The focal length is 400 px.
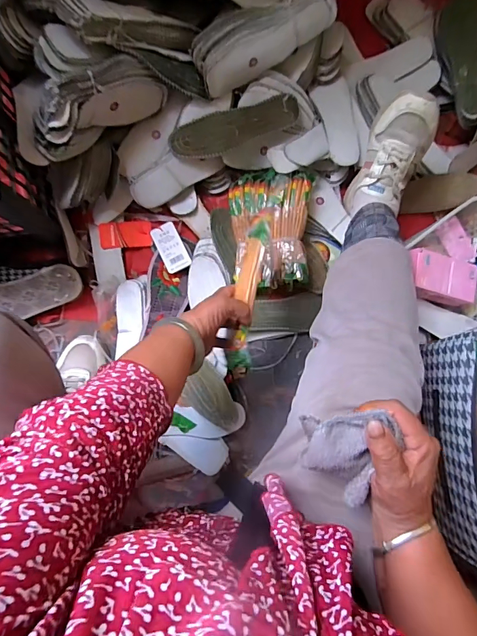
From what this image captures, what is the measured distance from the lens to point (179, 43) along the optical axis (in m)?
0.657

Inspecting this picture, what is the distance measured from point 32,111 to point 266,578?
64.9 cm

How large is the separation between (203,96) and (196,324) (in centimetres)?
42.7

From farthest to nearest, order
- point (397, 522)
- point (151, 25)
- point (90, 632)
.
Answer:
point (151, 25)
point (397, 522)
point (90, 632)

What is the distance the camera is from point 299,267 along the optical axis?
69.0cm

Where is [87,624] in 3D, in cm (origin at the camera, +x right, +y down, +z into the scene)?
(-6.3, 12.7, 16.4)

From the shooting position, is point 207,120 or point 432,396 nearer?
point 432,396

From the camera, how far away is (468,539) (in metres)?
0.488

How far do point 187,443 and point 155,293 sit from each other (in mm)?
276

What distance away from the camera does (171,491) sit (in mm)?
746

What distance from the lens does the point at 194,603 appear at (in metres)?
0.194

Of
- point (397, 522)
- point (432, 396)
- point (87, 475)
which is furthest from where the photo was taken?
point (432, 396)

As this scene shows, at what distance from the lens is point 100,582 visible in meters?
0.193

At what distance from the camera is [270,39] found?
64.4cm

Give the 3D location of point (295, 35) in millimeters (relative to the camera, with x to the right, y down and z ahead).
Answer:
(92, -460, 665)

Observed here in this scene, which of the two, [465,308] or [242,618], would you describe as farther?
[465,308]

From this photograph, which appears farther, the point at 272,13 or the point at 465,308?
the point at 465,308

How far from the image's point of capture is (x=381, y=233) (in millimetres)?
595

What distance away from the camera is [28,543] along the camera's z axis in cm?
19.1

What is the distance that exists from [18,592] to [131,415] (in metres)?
0.174

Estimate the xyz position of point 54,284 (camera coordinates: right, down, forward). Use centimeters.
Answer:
(-32.1, -5.7, 70.0)

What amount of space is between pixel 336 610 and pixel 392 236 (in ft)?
1.627

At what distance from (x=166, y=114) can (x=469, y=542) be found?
0.775m
